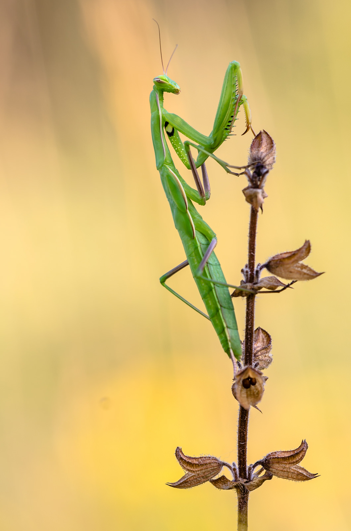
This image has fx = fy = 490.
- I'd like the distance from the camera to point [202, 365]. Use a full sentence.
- The camera is separated from point [202, 365] by 14.5 centimetres.
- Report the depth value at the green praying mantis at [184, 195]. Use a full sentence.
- The distance from the camera to the green praying mantis at [184, 195] is 9.9 centimetres.
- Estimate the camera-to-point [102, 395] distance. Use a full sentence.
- Along the camera's viewing axis, point [102, 395] is 13.8 centimetres out.
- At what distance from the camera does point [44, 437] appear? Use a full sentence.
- Seen from the camera, point [44, 437] lies at a depth of 13.7 centimetres.
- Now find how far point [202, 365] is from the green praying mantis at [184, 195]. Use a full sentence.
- Measured in 3D, the distance from the green praying mantis at [184, 195] to point [202, 365] is 6.3 centimetres.
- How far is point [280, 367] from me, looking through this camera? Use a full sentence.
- The distance from the camera to point [280, 367] is 14.5 centimetres.
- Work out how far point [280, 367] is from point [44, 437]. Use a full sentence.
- Measured point to point, point [280, 367] and point [44, 437] are 7.0 centimetres apart.
